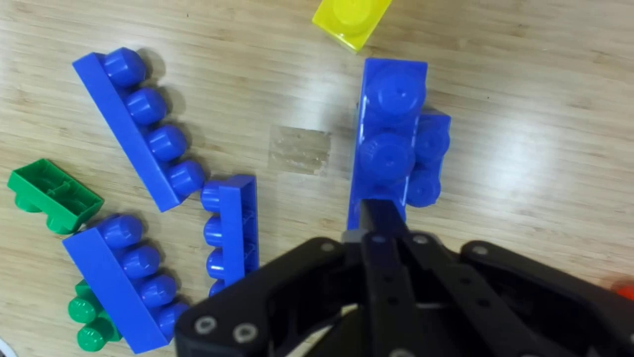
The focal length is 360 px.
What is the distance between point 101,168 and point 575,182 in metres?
0.397

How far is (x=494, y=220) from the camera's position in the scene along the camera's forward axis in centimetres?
30.2

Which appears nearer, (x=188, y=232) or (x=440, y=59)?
(x=440, y=59)

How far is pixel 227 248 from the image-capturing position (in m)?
0.300

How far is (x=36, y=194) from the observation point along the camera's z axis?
0.299 m

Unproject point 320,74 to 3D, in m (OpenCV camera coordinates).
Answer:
(0.002, -0.082, 0.281)

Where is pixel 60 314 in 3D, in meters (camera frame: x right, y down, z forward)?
(-0.265, 0.138, 0.375)

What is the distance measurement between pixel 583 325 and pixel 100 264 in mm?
340

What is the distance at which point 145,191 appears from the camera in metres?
0.326

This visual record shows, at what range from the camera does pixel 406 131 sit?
194mm

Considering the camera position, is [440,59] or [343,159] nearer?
[440,59]

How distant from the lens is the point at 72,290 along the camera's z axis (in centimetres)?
36.5

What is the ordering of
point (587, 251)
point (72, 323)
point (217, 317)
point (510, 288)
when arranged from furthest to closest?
point (72, 323) → point (587, 251) → point (510, 288) → point (217, 317)

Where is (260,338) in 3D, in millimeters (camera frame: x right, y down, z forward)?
(-13, 37, 86)

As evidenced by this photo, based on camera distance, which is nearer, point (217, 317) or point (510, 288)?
point (217, 317)

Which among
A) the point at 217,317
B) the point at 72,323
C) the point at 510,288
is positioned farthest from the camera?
the point at 72,323

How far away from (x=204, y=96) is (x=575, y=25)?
0.277 meters

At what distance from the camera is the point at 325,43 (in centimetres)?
27.3

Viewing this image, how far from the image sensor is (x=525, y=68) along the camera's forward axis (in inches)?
10.40

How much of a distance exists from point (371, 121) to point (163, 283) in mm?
251

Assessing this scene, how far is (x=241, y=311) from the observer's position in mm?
90

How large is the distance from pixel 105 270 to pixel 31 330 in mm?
160

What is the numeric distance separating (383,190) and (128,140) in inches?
7.92
